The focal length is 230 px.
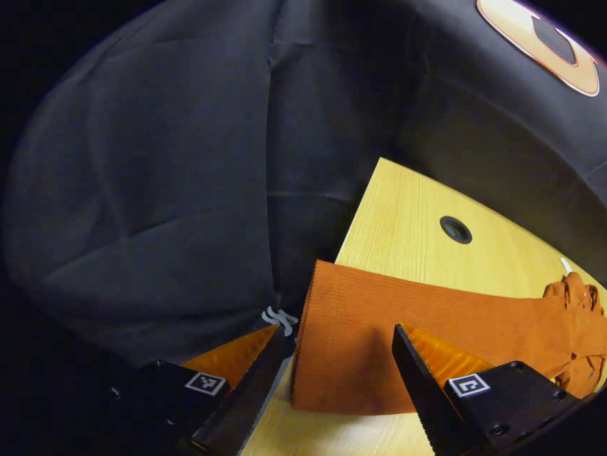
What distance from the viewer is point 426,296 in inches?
6.10

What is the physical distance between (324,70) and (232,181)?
0.792 ft

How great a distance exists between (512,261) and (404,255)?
0.620 feet

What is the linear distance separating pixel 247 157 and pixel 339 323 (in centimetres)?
29.6

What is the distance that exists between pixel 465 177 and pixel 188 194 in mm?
438

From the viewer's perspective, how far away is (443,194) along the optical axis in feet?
0.967

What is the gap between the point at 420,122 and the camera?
0.271 metres

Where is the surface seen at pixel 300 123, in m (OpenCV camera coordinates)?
(-0.011, -0.188, 0.328)

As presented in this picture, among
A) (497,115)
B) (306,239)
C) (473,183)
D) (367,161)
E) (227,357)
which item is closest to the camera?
(227,357)

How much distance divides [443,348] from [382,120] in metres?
0.343

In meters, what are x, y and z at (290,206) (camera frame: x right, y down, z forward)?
(-0.029, -0.052, 0.472)

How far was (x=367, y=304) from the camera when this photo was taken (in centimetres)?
14.8

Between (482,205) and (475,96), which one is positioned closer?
(475,96)

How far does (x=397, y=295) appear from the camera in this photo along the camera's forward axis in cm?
15.5

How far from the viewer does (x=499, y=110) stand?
0.590ft

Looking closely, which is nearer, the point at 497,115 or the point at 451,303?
the point at 451,303

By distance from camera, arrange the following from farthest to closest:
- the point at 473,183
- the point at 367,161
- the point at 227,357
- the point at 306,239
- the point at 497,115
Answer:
1. the point at 306,239
2. the point at 367,161
3. the point at 473,183
4. the point at 497,115
5. the point at 227,357

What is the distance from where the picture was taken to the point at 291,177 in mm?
416

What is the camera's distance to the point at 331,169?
0.403 m

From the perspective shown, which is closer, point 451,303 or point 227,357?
point 227,357

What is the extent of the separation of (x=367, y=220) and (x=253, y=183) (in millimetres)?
221

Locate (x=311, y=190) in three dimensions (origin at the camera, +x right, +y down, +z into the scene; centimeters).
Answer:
(1.6, -8.6, 45.1)

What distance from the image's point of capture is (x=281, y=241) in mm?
541
